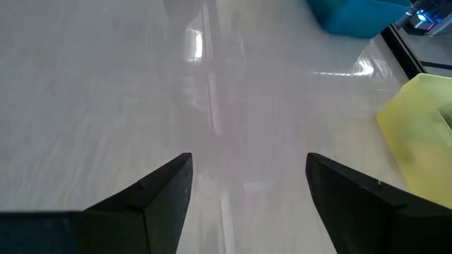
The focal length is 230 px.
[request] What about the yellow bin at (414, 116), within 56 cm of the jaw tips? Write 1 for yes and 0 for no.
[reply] 1
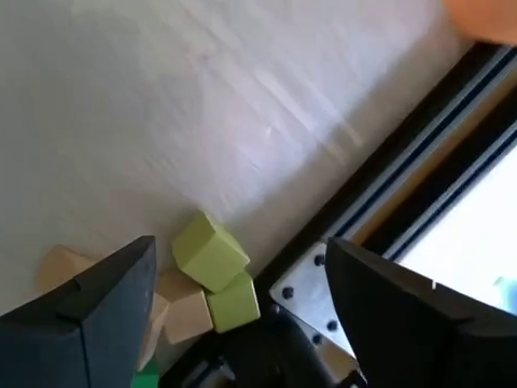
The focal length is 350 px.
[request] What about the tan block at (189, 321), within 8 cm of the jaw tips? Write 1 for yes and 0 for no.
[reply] 0
